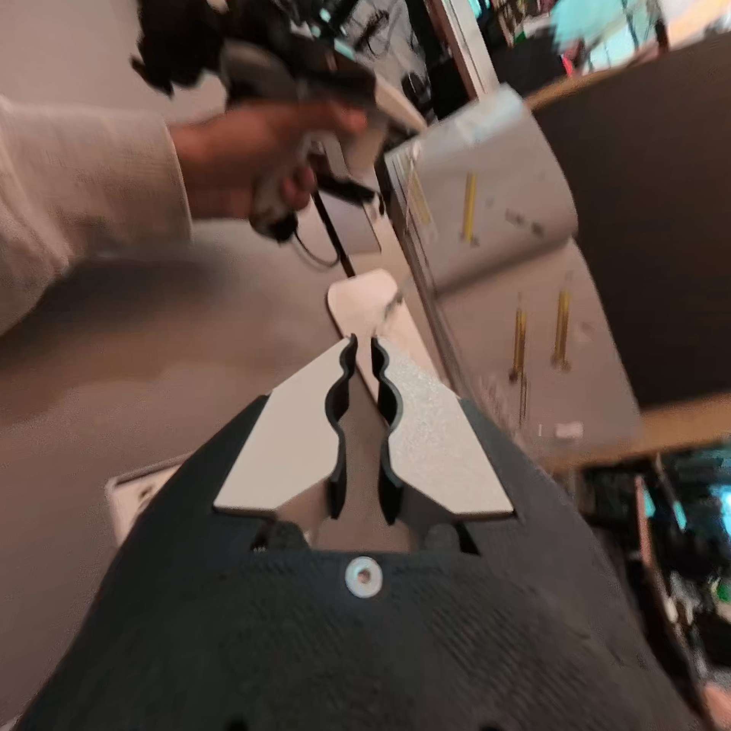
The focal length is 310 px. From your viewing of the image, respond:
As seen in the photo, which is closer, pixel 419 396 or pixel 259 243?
pixel 419 396

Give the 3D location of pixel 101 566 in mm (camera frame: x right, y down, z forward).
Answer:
(-166, 127, 193)

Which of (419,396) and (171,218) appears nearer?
(419,396)

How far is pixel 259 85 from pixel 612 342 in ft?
1.09

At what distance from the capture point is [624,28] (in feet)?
12.96

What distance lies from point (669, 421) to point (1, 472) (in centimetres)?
48.0

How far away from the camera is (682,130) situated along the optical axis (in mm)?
250

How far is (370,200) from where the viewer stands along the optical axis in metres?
0.53

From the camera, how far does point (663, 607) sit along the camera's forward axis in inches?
60.59

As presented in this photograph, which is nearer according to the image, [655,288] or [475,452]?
[475,452]

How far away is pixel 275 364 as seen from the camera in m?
0.32

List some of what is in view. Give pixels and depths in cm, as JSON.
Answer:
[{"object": "grey tabletop", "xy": [158, 356], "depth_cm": 24.5}]

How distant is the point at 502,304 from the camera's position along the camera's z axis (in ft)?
0.90

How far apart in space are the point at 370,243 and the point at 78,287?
1.242 feet

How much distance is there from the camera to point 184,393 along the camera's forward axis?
0.25 meters

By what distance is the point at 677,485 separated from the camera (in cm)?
348.1

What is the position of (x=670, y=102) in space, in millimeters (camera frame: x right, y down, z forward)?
(250, -216, 252)

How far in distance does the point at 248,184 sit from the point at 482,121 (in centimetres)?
22.5
